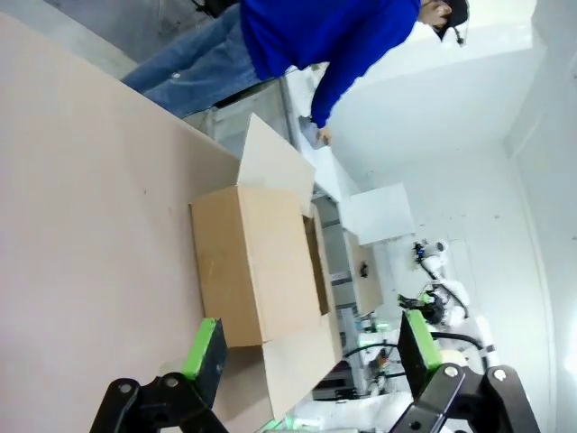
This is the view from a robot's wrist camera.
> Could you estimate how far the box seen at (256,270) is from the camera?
Approx. 48.5 cm.
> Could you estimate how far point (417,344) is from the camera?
Approx. 10.7 cm.
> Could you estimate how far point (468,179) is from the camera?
Approx. 309.8 cm.
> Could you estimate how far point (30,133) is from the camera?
Approx. 28.2 cm.
